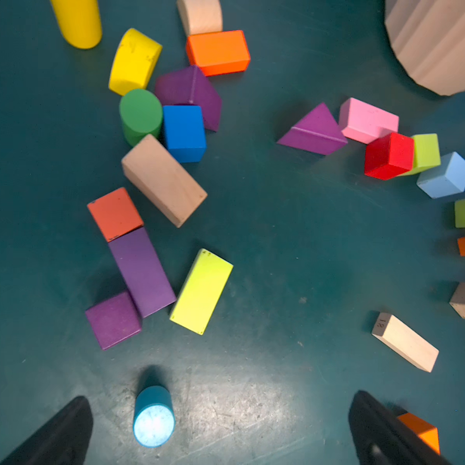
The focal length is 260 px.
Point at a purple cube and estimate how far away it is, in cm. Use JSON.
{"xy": [114, 318], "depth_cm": 18.1}
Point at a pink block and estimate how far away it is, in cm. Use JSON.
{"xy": [367, 123], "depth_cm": 25.4}
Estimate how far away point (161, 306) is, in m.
0.20
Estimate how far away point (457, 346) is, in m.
0.30
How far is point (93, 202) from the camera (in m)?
0.19
